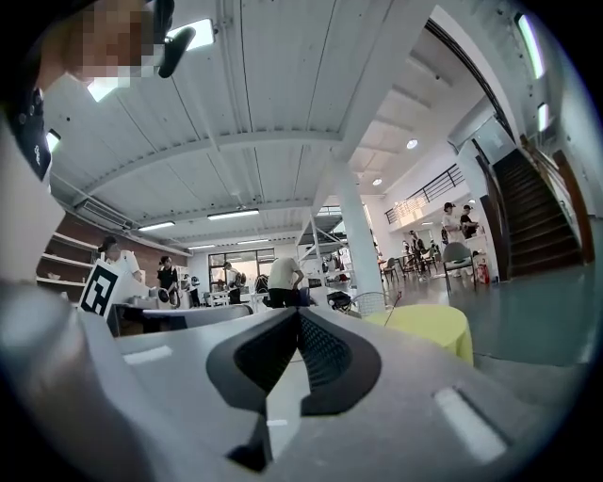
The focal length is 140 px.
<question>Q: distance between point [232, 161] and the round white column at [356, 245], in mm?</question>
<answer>2184 millimeters</answer>
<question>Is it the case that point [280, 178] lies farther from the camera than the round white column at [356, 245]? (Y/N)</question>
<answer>Y</answer>
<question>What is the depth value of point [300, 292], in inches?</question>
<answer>101.3 inches</answer>
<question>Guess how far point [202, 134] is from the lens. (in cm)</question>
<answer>134.1 centimeters</answer>
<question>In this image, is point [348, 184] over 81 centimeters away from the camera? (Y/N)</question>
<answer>Y</answer>
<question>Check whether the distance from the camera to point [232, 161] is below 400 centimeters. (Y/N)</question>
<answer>Y</answer>
